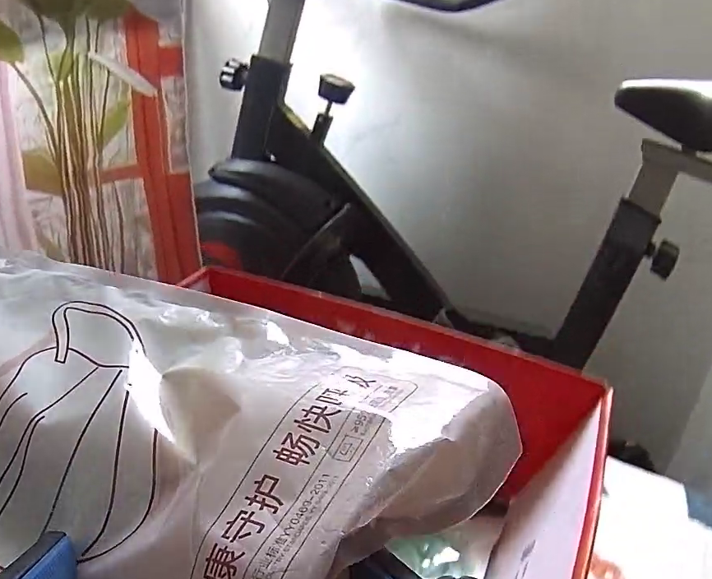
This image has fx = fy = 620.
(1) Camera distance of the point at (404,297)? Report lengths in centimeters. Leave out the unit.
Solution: 94.5
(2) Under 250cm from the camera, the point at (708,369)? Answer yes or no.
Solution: yes
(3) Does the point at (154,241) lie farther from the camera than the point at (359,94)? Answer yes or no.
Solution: no
